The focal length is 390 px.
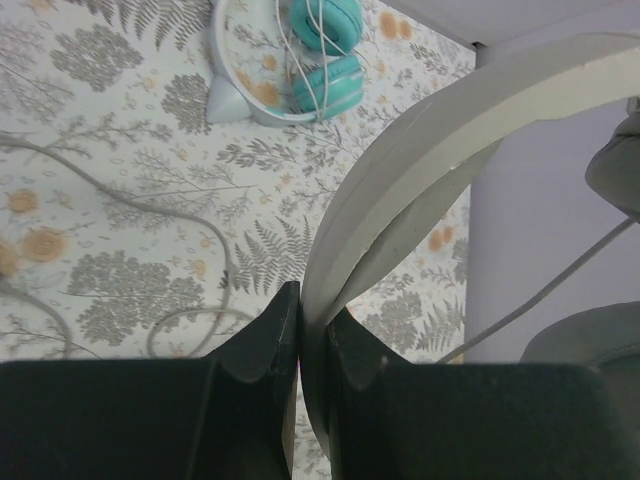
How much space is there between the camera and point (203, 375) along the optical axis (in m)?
0.037

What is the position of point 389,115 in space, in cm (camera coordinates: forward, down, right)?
(59.8, -19.6, 11.8)

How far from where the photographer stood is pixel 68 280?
346 millimetres

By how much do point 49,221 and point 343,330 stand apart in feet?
1.106

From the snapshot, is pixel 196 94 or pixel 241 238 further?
pixel 241 238

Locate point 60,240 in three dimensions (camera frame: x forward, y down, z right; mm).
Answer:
(340, -3, -221)

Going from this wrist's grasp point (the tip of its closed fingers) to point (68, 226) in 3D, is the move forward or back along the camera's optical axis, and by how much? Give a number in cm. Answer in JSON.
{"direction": "forward", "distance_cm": 19.4}

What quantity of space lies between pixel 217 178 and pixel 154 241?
96 millimetres

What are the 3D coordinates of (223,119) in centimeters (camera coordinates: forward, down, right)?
(42.1, -13.3, -9.5)

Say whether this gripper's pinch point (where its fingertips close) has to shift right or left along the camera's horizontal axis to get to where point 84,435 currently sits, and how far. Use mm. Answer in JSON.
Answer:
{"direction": "left", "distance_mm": 16}

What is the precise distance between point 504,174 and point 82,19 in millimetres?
703

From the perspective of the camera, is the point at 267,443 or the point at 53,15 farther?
the point at 53,15

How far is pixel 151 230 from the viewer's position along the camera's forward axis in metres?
0.388

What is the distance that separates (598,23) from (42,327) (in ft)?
2.874

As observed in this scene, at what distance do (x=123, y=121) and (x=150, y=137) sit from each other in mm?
27

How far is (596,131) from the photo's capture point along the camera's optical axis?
636 millimetres

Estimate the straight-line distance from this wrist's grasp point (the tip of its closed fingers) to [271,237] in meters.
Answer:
0.332

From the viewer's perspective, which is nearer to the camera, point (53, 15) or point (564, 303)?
point (53, 15)

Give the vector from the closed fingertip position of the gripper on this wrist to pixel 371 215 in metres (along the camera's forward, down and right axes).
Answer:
(-0.056, -0.025, 0.015)

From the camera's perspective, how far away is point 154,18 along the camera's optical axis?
379mm

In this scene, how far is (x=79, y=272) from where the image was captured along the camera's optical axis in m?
0.351

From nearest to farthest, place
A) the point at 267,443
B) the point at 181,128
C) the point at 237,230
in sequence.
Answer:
1. the point at 267,443
2. the point at 181,128
3. the point at 237,230

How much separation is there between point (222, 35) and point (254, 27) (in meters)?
0.066

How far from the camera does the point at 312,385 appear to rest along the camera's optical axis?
0.115 metres

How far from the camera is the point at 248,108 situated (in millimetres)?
425

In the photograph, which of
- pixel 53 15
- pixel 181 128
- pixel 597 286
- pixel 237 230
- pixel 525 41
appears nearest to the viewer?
pixel 53 15

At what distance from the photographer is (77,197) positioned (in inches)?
13.66
